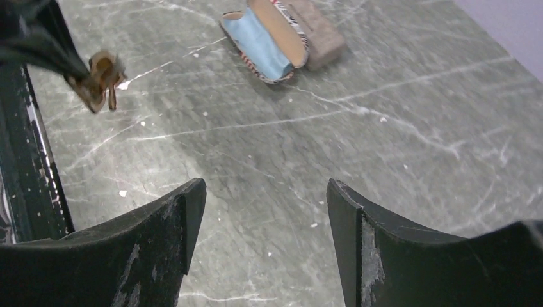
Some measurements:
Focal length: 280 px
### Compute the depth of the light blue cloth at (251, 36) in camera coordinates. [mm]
It's roughly 454 mm from the lens.

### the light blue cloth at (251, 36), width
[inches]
Best guess: 2.0 in.

